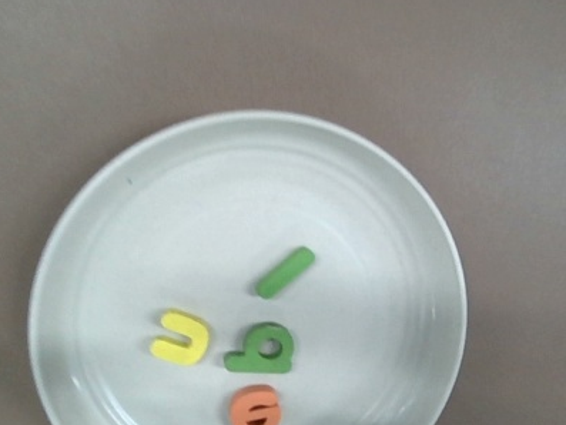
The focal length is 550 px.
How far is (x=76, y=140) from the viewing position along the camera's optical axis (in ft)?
0.816

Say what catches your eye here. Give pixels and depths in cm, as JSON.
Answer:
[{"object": "beige plate", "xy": [106, 217], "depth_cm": 24.5}]

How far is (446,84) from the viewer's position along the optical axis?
0.900ft

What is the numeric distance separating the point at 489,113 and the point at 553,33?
0.168ft

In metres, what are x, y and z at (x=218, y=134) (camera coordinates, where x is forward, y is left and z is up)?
(0.245, 0.028, 0.033)

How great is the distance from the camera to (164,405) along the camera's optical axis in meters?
0.262

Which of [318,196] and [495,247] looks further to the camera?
[495,247]

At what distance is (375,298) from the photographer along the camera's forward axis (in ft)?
0.895

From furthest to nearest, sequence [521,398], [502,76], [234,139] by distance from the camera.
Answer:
[521,398] → [502,76] → [234,139]

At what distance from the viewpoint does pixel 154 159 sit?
0.242m

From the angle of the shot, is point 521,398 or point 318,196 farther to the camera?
point 521,398

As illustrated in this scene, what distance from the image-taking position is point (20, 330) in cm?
25.2

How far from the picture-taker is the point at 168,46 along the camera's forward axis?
9.91 inches

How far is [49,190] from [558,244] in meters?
0.258

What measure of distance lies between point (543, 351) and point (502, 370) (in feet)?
0.086

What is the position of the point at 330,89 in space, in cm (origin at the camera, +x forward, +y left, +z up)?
(26.5, -2.2, 5.8)

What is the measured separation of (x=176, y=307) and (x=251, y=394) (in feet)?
0.186

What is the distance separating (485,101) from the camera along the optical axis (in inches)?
10.96
